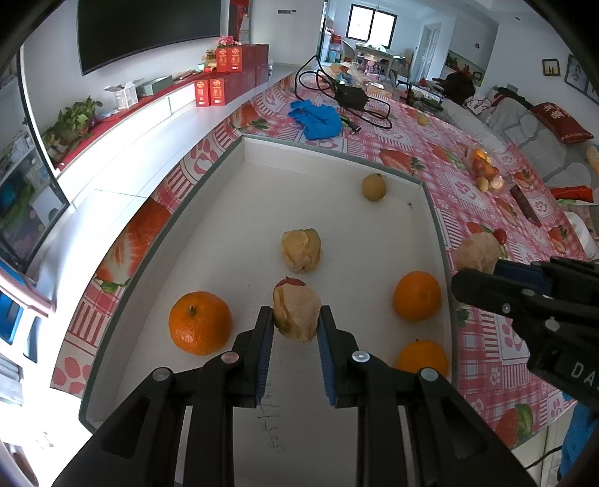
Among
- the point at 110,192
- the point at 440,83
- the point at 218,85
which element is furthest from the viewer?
the point at 440,83

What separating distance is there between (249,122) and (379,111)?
0.358 m

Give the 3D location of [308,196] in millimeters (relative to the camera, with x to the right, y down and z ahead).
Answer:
(14, -58, 221)

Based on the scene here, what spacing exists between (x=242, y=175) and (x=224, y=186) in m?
0.027

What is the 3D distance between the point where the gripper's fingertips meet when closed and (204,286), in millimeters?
69

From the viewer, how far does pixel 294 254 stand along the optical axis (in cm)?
15.5

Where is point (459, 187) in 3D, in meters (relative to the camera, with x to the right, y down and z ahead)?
(0.271, -0.110, 0.293)

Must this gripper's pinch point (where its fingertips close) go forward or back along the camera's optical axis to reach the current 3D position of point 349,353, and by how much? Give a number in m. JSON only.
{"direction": "back", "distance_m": 0.049}

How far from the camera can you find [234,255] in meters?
0.172

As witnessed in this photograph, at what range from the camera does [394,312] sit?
0.157 metres

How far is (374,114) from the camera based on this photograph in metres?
0.438

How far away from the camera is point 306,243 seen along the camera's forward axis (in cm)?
15.3

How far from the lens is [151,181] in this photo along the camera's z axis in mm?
1053

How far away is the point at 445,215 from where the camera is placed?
23.8 cm

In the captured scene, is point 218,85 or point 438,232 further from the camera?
point 218,85

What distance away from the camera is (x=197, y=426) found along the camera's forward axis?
0.045m

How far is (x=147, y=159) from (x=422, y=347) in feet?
5.304

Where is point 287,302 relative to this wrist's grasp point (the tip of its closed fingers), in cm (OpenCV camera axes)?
(-0.3, -1.2, -2.3)

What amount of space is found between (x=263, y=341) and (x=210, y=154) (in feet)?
0.722

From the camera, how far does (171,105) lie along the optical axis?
55.63 inches

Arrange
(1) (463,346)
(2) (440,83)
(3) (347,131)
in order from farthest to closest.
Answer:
(2) (440,83)
(3) (347,131)
(1) (463,346)

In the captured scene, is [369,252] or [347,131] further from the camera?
[347,131]

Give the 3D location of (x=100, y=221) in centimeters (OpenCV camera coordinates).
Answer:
(-99.2, -17.1, 85.9)

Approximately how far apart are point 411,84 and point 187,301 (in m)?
1.237

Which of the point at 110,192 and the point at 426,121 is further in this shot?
the point at 110,192

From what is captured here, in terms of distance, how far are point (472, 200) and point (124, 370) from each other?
18.21 inches

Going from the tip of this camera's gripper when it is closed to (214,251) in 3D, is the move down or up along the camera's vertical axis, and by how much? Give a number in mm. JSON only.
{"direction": "up", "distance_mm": 38}
